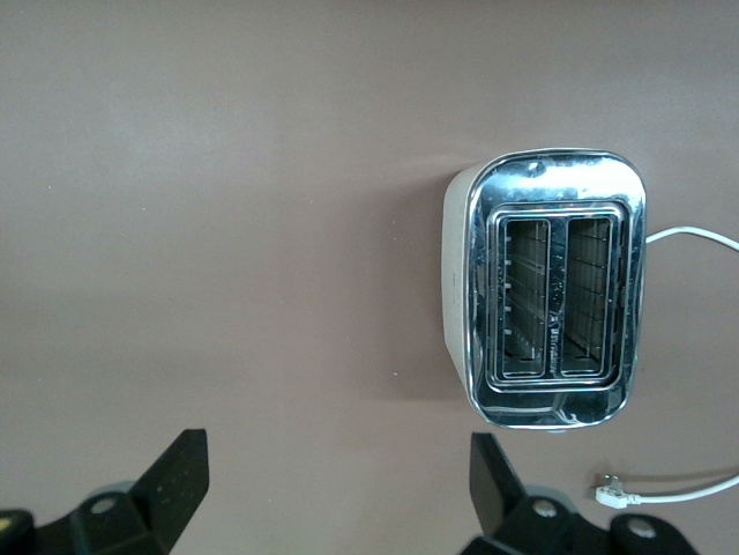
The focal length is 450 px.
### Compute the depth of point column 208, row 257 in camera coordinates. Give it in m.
0.568

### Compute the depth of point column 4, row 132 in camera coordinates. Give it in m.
0.547

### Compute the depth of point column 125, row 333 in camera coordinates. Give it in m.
0.587

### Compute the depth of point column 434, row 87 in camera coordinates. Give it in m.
0.529

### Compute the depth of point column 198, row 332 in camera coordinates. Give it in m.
0.585

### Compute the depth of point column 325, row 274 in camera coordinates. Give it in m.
0.569

